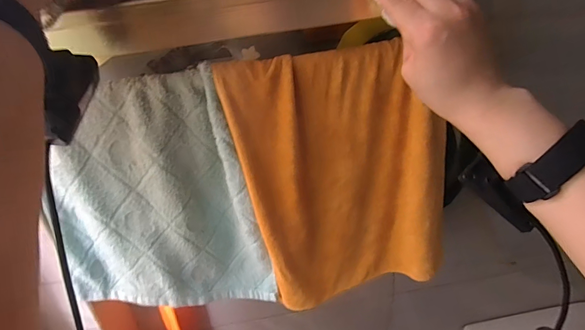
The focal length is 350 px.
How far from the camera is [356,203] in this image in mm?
510

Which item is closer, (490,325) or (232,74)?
(232,74)

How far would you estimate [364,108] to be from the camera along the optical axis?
442mm

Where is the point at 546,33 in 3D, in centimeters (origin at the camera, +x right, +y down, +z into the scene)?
(52.6, -27.2, 72.8)

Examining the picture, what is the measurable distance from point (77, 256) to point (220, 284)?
0.678 ft

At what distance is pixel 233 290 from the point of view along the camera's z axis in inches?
22.32

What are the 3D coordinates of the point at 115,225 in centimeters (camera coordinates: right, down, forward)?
(-23.2, 8.0, 46.1)

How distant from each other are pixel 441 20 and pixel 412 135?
8.69 inches

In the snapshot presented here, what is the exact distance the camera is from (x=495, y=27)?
62.2 cm

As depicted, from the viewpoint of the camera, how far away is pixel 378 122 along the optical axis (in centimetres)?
45.8

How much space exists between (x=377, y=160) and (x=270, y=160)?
0.496ft

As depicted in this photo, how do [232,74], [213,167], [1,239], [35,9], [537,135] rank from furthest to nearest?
[213,167] → [232,74] → [537,135] → [35,9] → [1,239]

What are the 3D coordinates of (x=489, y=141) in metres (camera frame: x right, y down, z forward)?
(0.150, -0.018, 0.268)

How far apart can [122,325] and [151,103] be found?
0.504m

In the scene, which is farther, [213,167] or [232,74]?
[213,167]

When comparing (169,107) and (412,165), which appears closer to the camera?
(169,107)

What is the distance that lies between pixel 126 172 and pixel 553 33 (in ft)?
2.767

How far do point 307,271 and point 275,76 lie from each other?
0.295m

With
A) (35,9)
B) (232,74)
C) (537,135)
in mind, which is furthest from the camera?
(232,74)

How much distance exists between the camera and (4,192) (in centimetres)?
16.3

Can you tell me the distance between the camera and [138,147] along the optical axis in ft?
1.380

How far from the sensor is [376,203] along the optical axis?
518mm

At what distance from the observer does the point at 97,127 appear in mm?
404
